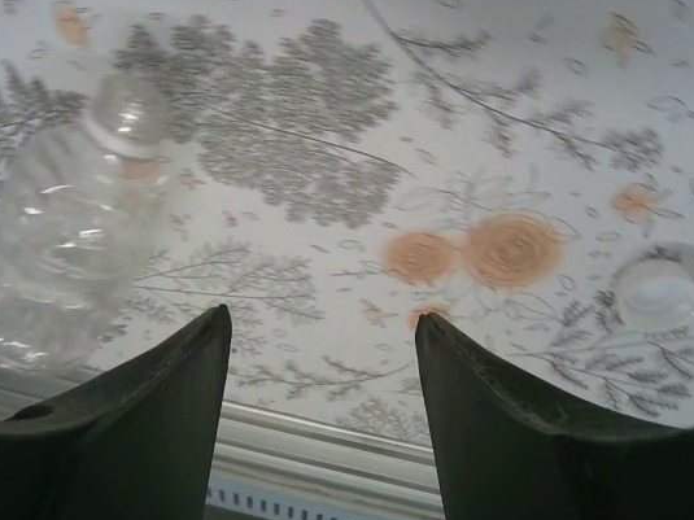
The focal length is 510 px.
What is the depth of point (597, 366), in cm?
25.5
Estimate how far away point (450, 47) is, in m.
0.188
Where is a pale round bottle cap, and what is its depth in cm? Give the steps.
Location: (658, 295)
Opposite edges: (657, 260), (657, 331)
Span in the image = 331 − 260 = 71 px
Physical span ≈ 3.2 cm
Distance from the camera = focal length × physical span / span in the image = 510 × 3.2 / 71 = 23.0 cm
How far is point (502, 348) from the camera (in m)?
0.261
